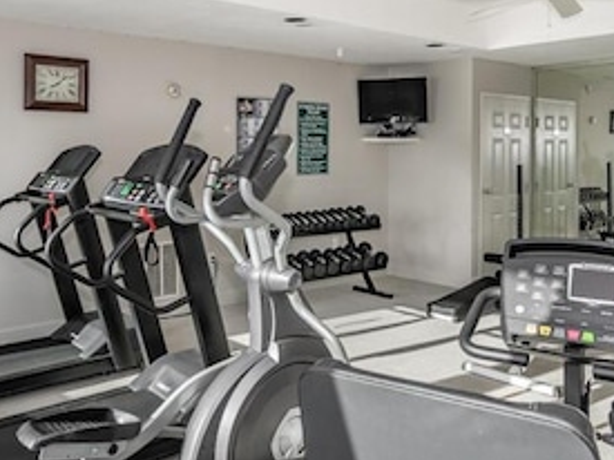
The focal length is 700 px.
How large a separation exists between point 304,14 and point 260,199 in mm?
2526

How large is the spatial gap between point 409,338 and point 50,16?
11.3 ft

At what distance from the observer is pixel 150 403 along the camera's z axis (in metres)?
2.99

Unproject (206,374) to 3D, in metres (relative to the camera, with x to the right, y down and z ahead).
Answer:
(-0.37, 0.52, 2.57)

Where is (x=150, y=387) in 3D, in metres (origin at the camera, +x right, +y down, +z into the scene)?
(-0.67, 0.67, 3.01)

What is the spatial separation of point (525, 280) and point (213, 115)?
4.32 metres

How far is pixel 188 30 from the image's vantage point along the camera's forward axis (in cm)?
520

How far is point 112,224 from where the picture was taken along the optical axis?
17.2 ft

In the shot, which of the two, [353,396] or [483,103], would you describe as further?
[483,103]

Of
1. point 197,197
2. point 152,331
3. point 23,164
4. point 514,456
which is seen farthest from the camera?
point 197,197

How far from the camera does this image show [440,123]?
6.97 meters

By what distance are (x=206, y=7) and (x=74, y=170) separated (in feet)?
4.36

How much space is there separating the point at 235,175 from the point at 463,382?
2.28m

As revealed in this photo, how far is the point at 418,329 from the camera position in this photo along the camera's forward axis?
5448 millimetres

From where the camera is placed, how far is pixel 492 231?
708cm

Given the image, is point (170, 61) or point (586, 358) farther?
point (170, 61)

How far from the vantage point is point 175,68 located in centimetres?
574

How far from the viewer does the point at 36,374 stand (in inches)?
159

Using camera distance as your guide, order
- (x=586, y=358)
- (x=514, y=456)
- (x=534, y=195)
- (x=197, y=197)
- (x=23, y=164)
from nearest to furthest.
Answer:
(x=514, y=456) < (x=586, y=358) < (x=23, y=164) < (x=197, y=197) < (x=534, y=195)

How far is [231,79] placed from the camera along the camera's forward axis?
20.1 ft

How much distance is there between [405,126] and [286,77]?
4.19ft

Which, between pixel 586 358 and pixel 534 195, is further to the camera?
pixel 534 195

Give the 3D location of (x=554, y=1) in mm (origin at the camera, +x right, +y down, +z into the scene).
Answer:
(1485, -1376, 4136)
